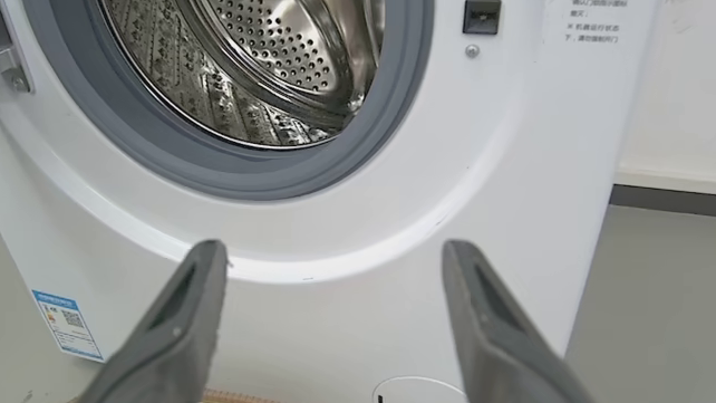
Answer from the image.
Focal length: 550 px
distance camera the machine at (541, 107)
Tell me briefly. It's about 368 millimetres away.
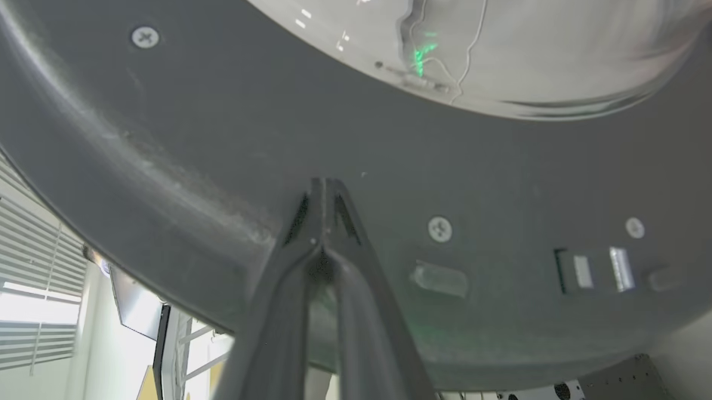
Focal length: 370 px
distance camera the surface at (155, 206)
Tell me briefly. It's about 111 millimetres away.
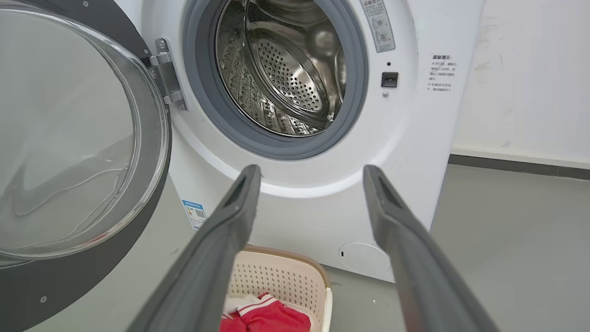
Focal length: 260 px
distance camera the metal hinge at (168, 76)
Tell me briefly. It's about 514 millimetres away.
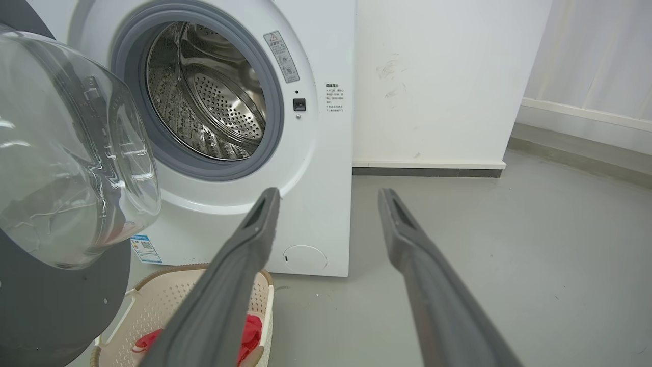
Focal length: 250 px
distance camera the door at (65, 153)
Tell me briefly. It's about 251 millimetres away.
